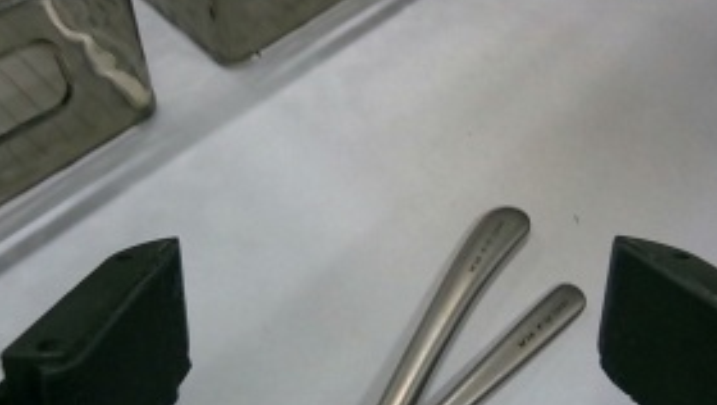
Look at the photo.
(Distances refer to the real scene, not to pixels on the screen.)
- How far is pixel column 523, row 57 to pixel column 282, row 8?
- about 4.9 inches
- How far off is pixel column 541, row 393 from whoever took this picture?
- about 7.7 inches
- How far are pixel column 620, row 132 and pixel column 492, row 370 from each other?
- about 5.5 inches
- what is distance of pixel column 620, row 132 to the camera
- about 10.6 inches
